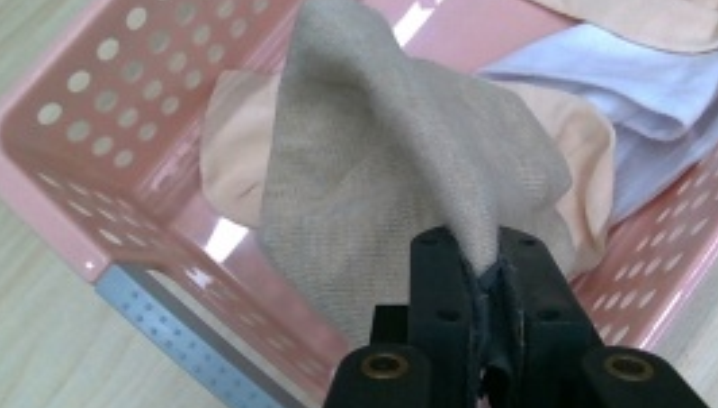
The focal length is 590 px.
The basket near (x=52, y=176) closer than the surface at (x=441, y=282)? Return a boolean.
False
